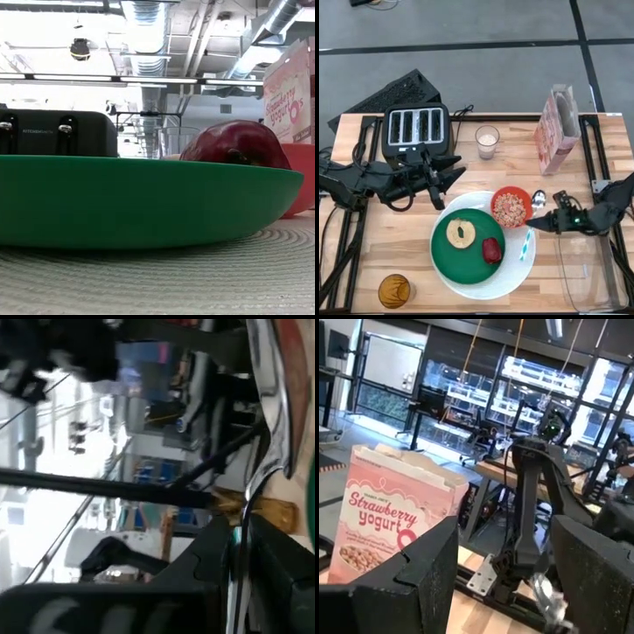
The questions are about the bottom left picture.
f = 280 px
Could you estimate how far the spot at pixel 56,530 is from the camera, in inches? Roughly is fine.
~164 in
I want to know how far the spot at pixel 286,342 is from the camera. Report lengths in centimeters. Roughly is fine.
~8 cm
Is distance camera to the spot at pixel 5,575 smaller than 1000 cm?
yes
